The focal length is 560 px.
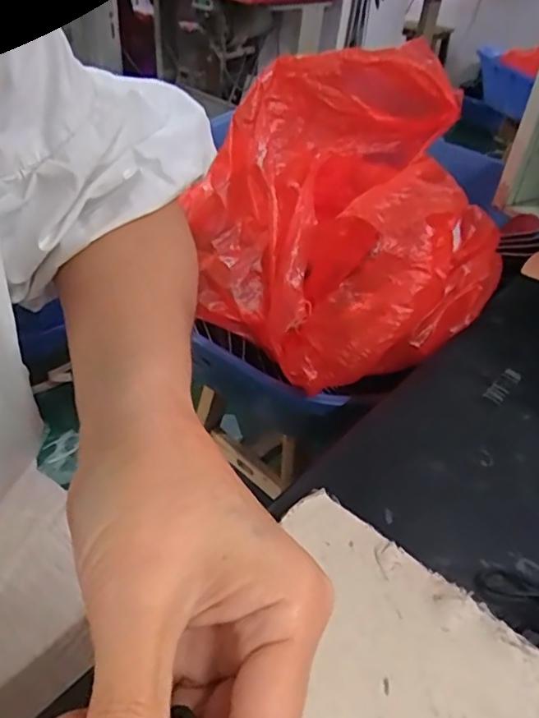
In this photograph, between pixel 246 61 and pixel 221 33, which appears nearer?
pixel 221 33

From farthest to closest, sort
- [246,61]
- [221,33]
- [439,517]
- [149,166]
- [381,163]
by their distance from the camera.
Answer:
1. [246,61]
2. [221,33]
3. [381,163]
4. [439,517]
5. [149,166]

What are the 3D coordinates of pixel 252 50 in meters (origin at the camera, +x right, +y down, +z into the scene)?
(-0.072, -1.312, 2.369)

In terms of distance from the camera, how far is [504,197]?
0.633 meters

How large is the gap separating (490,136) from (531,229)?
1702mm

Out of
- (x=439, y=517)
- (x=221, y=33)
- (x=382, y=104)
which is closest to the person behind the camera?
(x=439, y=517)

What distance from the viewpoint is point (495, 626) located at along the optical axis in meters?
0.231

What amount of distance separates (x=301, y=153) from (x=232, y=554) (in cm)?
43.3

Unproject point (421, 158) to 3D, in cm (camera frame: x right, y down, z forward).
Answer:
(12.5, -16.5, 45.8)

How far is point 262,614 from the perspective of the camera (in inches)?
5.81

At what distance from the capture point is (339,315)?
416 mm

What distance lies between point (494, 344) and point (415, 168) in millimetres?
150

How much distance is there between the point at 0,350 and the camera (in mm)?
264

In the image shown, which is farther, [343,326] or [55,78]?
[343,326]

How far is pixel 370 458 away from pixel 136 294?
265 mm

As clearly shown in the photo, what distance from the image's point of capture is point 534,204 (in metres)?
0.626

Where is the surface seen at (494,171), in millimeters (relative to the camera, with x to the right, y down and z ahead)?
(352, -294, 872)

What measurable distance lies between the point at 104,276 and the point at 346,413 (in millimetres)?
257

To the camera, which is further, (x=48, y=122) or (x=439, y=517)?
(x=439, y=517)

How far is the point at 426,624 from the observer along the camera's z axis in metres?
0.229

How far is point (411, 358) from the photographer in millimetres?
451

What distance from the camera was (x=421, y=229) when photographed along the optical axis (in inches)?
15.58

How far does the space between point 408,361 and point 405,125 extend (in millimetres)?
223
